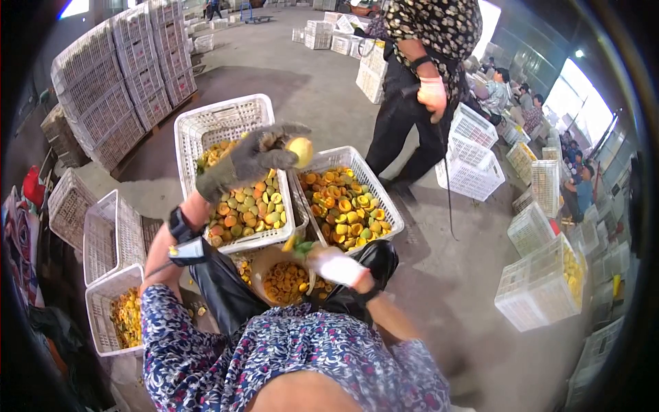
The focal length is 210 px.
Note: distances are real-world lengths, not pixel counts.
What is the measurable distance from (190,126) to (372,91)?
1912 millimetres

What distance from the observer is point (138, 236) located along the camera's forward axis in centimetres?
94.2

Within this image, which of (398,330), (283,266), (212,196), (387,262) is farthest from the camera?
(283,266)

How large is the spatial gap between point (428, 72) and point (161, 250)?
747 millimetres

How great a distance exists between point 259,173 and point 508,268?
6.066 ft

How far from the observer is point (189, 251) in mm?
250

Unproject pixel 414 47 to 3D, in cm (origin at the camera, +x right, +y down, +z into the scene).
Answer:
(25.5, -43.7, 42.5)

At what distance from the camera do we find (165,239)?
26.4cm

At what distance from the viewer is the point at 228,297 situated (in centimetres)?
52.4

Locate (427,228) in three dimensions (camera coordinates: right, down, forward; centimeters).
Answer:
(67.3, 15.4, 124.2)

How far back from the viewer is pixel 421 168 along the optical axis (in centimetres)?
114.6

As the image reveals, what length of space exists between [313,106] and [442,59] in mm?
1388

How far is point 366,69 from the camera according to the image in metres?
1.905

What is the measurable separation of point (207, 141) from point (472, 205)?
6.419ft

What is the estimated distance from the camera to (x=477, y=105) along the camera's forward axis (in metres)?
1.873

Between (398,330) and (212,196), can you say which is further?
(398,330)

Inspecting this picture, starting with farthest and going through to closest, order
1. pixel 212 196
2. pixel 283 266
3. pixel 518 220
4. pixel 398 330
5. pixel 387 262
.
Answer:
pixel 518 220 > pixel 283 266 > pixel 387 262 > pixel 398 330 > pixel 212 196

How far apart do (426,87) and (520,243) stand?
1.743m

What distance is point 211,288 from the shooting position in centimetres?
50.5

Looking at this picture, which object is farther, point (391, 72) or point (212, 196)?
point (391, 72)

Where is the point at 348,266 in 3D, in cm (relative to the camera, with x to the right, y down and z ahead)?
(5.2, 12.9, 42.2)

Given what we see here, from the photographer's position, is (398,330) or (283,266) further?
(283,266)

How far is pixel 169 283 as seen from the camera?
10.46 inches
